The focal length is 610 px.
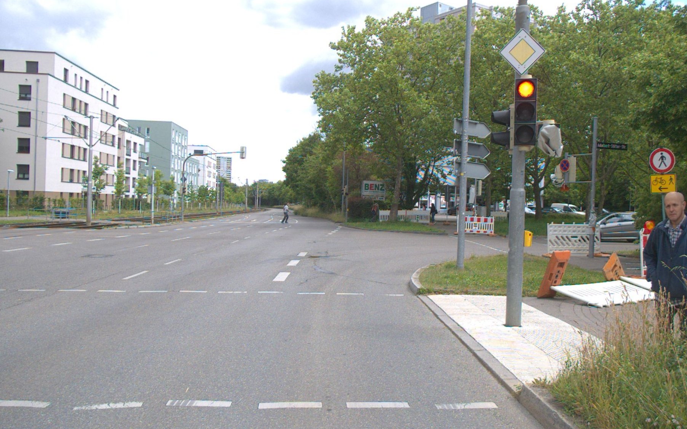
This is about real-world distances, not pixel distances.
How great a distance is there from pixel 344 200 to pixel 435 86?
1500 cm

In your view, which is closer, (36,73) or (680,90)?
(680,90)

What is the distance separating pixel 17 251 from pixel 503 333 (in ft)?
55.3

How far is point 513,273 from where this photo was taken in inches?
540

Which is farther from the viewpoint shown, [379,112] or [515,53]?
[379,112]

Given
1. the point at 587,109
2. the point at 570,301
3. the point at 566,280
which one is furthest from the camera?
the point at 587,109

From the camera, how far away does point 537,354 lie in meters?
6.42

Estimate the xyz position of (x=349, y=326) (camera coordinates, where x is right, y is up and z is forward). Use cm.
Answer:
(8, -140, 807)

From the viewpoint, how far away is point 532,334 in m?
7.43

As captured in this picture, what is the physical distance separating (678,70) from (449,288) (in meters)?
12.6

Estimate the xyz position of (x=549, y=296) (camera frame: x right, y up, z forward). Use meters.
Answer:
(3.63, -1.38, 10.81)

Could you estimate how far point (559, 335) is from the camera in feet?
24.4

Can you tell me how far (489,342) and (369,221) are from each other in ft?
128

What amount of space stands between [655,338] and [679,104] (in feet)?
44.1

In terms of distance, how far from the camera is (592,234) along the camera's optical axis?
19580 mm

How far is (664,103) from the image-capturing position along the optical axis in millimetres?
15803

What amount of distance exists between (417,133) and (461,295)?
99.4ft

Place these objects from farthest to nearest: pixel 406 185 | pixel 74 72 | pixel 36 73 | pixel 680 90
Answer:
1. pixel 74 72
2. pixel 36 73
3. pixel 406 185
4. pixel 680 90

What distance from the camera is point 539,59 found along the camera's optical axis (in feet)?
25.3

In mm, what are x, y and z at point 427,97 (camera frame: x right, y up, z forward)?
(6238, 8234, 45315)

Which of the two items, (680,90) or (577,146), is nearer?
(680,90)

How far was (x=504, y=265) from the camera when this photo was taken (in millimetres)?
15066

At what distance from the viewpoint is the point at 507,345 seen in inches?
272
